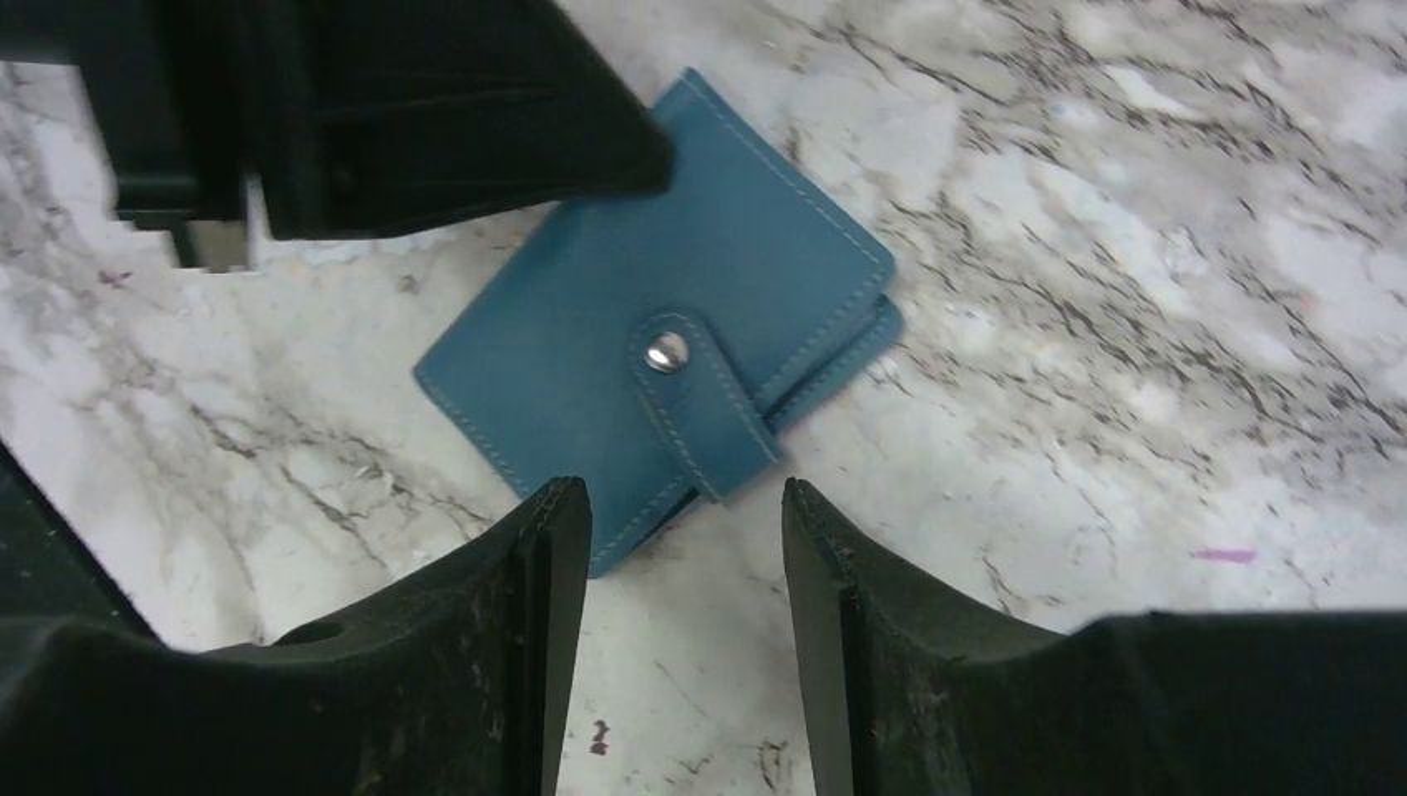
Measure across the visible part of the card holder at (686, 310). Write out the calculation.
True span: about 10.3 cm
Edges: (517, 492), (812, 184)
Apparent span = sqrt((812 - 517)^2 + (492 - 184)^2) = 426 px
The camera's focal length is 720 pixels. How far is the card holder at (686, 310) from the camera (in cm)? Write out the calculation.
Depth = focal length * true span / apparent span = 720 * 10.3 / 426 = 17.4 cm
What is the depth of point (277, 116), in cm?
11.3
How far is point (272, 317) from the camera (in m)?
0.222
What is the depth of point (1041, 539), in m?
0.163
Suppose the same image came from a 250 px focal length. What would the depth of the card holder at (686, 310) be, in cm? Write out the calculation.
Depth = focal length * true span / apparent span = 250 * 10.3 / 426 = 6.0 cm
